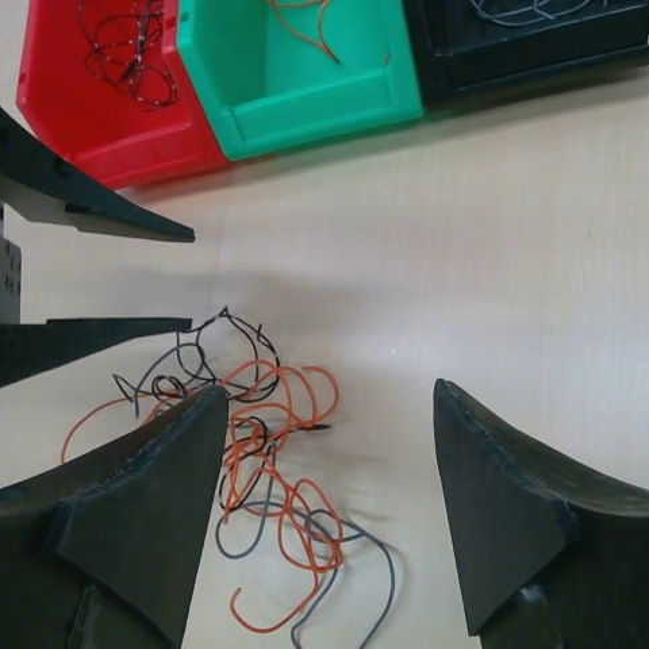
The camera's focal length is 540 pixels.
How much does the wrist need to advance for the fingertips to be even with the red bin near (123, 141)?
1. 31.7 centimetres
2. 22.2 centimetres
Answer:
2.
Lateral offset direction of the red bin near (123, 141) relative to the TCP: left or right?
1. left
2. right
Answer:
1.
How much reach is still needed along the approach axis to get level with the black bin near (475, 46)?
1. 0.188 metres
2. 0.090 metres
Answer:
1.
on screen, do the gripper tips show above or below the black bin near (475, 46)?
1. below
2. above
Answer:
1.
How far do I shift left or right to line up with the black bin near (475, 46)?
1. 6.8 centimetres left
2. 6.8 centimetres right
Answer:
2.
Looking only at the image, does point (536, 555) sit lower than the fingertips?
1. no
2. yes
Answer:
2.
